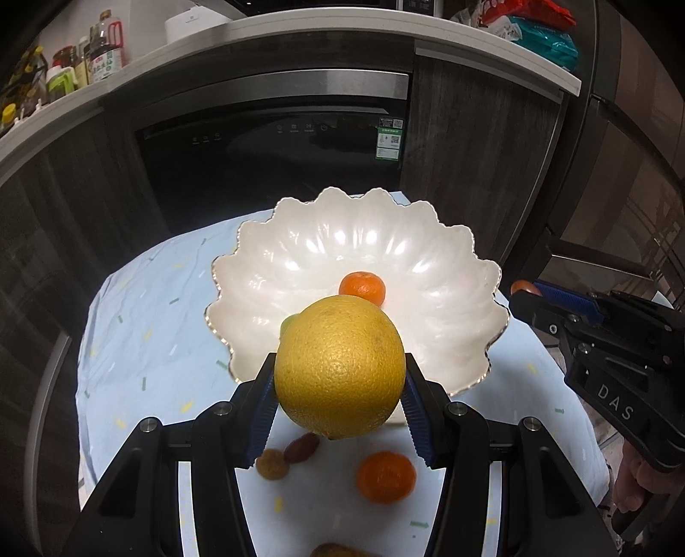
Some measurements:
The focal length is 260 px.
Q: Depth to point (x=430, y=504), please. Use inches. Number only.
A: 6
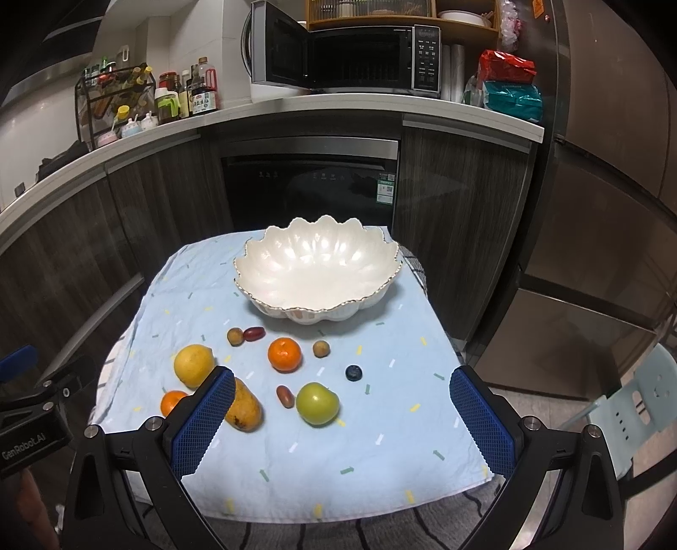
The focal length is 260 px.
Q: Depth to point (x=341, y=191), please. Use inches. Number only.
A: 27
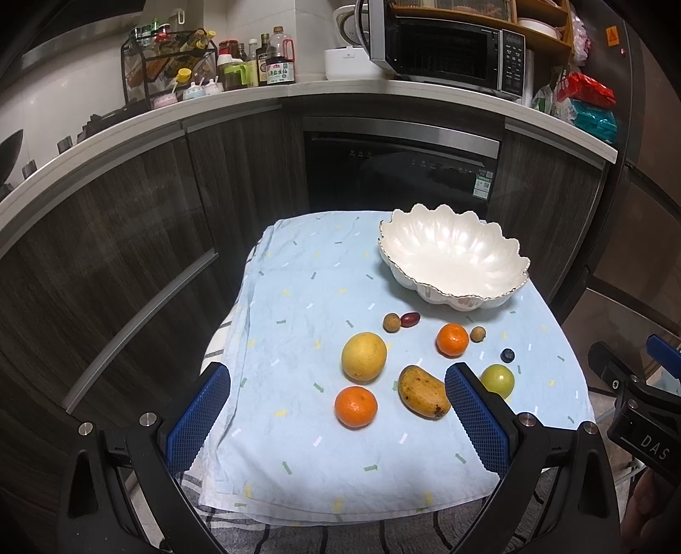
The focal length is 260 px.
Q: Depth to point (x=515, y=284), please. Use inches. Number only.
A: 14
